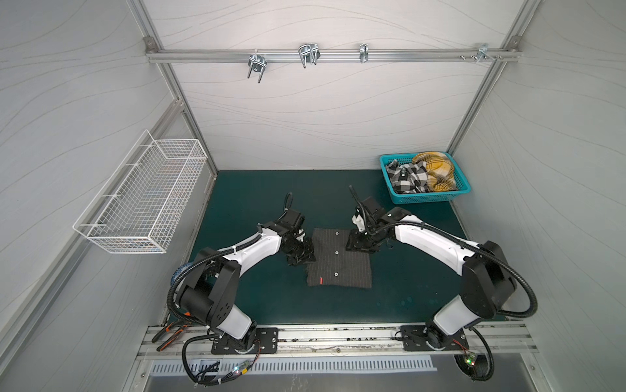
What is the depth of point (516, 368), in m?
0.719
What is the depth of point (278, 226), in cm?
68.1
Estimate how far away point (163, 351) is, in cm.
73.0
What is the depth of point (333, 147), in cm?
117.1
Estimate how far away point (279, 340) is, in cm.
76.1
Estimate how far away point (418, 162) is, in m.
1.144
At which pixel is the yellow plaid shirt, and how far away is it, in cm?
(440, 168), 108.1 cm
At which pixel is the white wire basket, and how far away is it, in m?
(141, 208), 0.697 m
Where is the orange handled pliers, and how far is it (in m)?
(175, 334), 0.744 m
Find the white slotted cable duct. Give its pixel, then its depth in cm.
(371, 364), 71.7 cm
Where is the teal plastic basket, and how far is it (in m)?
(463, 187), 1.068 m
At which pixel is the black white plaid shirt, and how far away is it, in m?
(410, 178), 1.086 m
